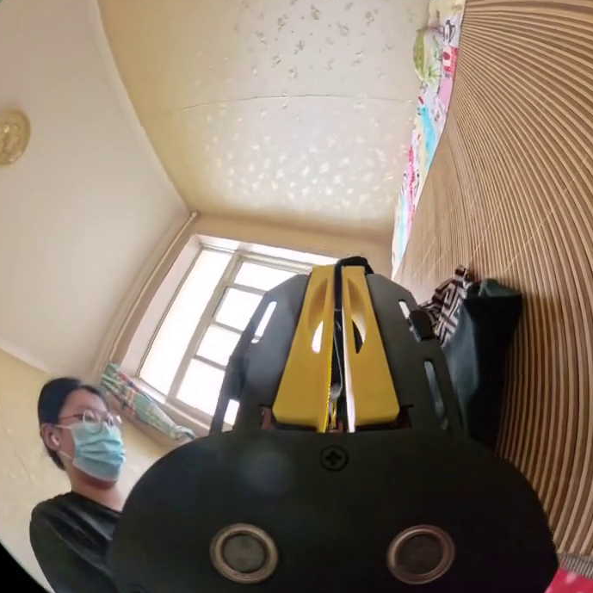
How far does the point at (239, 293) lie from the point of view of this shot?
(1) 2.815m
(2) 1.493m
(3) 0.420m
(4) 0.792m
1

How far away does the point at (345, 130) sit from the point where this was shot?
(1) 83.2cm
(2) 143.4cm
2

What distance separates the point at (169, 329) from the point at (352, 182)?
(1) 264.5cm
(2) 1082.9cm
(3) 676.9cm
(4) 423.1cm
1

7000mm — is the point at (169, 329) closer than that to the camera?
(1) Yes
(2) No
1

